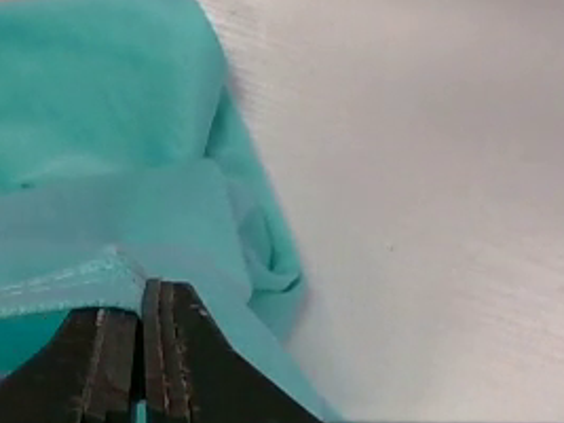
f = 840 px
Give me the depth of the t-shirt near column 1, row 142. 393 mm.
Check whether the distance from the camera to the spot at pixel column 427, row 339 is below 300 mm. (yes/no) No.
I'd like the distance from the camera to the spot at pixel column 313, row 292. 398 mm.
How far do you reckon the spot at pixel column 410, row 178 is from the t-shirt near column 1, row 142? 197 mm.
